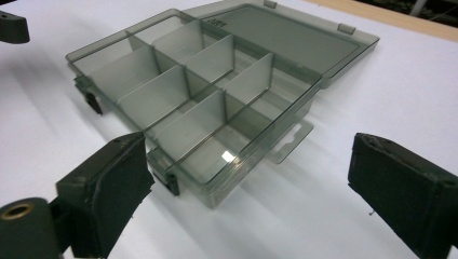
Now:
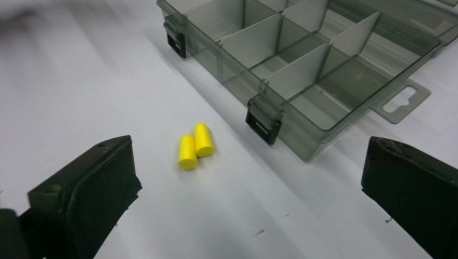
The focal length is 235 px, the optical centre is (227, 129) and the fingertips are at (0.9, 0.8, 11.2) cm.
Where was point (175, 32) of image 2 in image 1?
[84, 93]
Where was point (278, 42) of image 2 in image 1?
[188, 89]
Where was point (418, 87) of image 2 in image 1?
[303, 123]
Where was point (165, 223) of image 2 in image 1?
out of view
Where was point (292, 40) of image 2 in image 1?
[201, 86]
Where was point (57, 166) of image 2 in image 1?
out of view
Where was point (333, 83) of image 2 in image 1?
[244, 121]
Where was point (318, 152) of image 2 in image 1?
[219, 199]
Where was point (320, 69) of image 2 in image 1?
[224, 112]
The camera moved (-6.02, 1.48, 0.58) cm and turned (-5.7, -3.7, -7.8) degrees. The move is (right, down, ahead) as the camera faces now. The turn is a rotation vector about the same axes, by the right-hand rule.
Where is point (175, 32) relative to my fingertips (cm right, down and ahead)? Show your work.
In image 1: (84, 93)
Lens distortion: small
Without the rotation = (84, 93) rotated by (5.7, 3.7, 7.8) degrees = (108, 52)
Disparity in x = 108 - 175 = -67 px
Pixels from centre = 108 - 227 = -119 px
Depth = (focal length * move right - pixels from centre * move ahead) / disparity = (235 * (-6.02) - (-119) * 0.58) / (-67) = (-1414.7 - (-69.02)) / (-67) = -1345.68 / (-67) = 20.1 cm
Right of the camera = (x - centre x) * depth / focal length = (175 - 227) * 20.1 / 235 = -4.4 cm
Down from the camera = (y - centre y) * depth / focal length = (32 - 129) * 20.1 / 235 = -8.3 cm
From the fingertips = (right, down, depth) - fingertips = (-4.4, -8.3, 20.1) - (0.9, 0.8, 11.2) = (-5.3, -9.1, 8.9) cm
Would the fingertips close on that exact spot? no
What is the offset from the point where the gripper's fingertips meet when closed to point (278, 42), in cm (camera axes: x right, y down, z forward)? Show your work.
In image 1: (188, 89)
Lens distortion: small
Without the rotation = (188, 89) rotated by (5.7, 3.7, 7.8) degrees = (210, 61)
Disparity in x = 210 - 278 = -68 px
Pixels from centre = 210 - 227 = -17 px
Depth = (focal length * move right - pixels from centre * move ahead) / disparity = (235 * (-6.02) - (-17) * 0.58) / (-68) = (-1414.7 - (-9.86)) / (-68) = -1404.84 / (-68) = 20.7 cm
Right of the camera = (x - centre x) * depth / focal length = (278 - 227) * 20.7 / 235 = 4.5 cm
Down from the camera = (y - centre y) * depth / focal length = (42 - 129) * 20.7 / 235 = -7.7 cm
From the fingertips = (right, down, depth) - fingertips = (4.5, -7.7, 20.7) - (0.9, 0.8, 11.2) = (3.6, -8.5, 9.5) cm
Would the fingertips close on that exact spot? no
